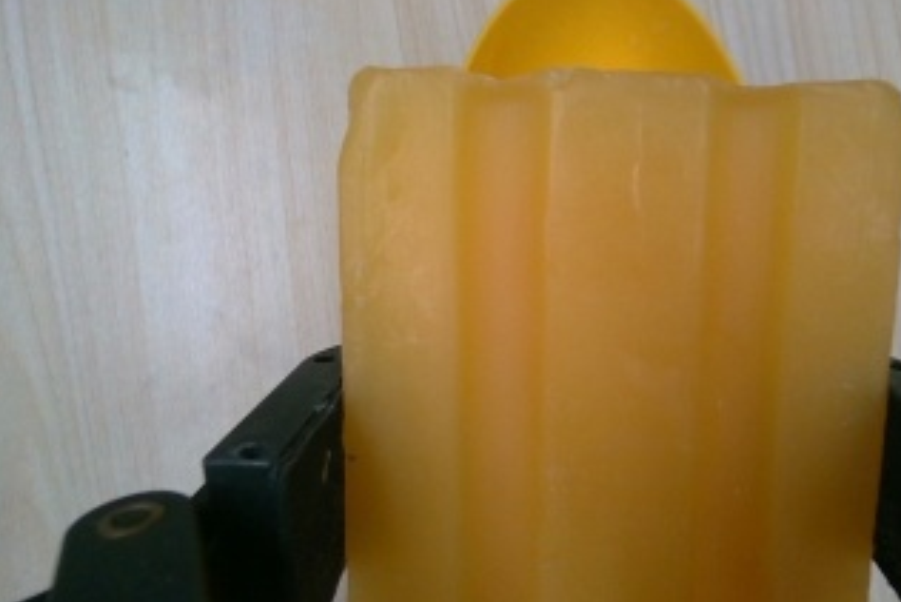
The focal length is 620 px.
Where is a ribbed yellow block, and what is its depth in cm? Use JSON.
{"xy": [620, 375], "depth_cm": 7.2}
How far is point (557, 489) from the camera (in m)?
0.074
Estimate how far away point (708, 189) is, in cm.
7.2
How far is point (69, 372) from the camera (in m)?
0.169
